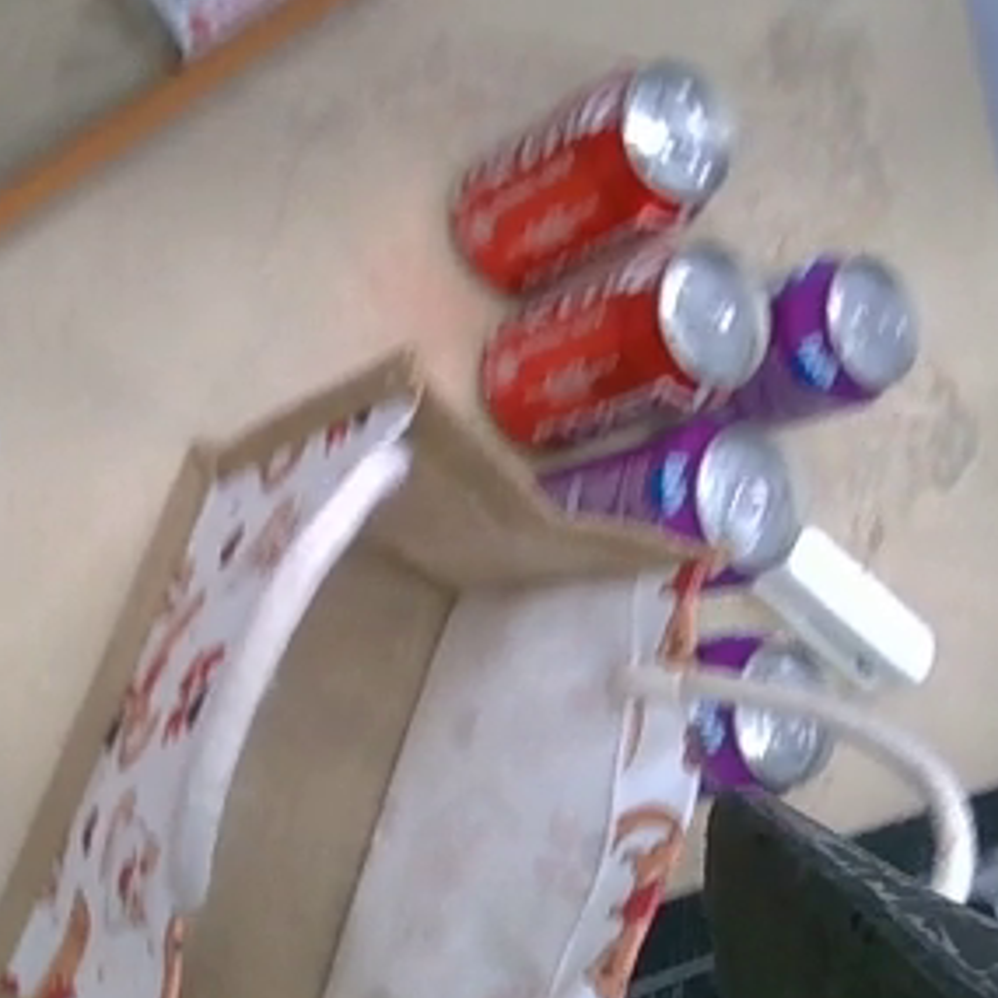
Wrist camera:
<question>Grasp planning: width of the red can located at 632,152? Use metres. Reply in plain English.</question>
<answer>A gripper closing on the red can located at 632,152 needs an opening of about 0.057 meters.</answer>
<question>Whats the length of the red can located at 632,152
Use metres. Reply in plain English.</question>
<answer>The physical length of the red can located at 632,152 comes to roughly 0.122 meters.</answer>
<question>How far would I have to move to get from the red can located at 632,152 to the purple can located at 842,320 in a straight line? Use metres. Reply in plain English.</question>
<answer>The purple can located at 842,320 lies at a distance from the red can located at 632,152 of about 0.115 meters.</answer>
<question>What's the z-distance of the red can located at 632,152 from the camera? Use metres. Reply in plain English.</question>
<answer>The red can located at 632,152 has a depth from the camera of 0.498 meters.</answer>
